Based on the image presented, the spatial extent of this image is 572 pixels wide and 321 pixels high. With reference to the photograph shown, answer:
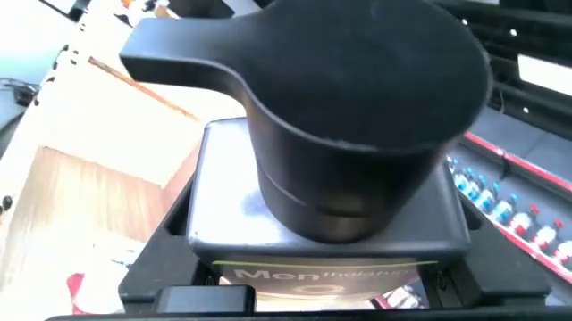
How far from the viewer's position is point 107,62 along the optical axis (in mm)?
692

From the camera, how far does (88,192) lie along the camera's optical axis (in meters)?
0.676

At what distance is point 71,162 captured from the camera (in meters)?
0.725

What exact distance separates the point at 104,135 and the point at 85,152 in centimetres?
6.6

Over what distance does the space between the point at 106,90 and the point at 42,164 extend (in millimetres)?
224

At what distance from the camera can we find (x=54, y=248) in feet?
1.654

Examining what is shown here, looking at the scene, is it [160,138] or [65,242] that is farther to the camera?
[160,138]

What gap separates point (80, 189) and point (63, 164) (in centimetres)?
9.3

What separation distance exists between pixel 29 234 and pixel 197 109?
21.42 inches

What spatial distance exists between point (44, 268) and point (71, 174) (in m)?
0.291

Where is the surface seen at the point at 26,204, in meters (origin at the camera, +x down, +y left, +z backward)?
(0.090, 0.486, -0.542)

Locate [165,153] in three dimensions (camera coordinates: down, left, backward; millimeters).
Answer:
(-13, 351, -865)

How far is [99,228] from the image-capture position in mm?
608

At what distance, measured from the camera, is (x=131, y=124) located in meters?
0.783

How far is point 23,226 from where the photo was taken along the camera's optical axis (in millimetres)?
502

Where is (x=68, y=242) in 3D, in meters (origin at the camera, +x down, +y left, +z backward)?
(0.159, 0.399, -0.531)

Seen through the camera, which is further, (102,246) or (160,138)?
(160,138)

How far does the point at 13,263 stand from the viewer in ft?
1.452

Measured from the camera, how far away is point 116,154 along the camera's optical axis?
0.805 metres

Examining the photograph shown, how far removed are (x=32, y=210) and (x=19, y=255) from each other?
0.361 ft
